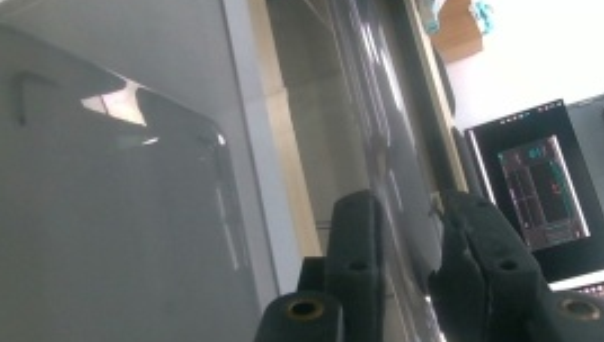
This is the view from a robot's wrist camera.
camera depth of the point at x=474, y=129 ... 170.8 centimeters
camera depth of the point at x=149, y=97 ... 26.3 centimeters
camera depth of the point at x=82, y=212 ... 20.2 centimeters
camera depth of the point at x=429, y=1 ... 175.5 centimeters
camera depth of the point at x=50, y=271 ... 17.8 centimeters
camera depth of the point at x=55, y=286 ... 17.8 centimeters
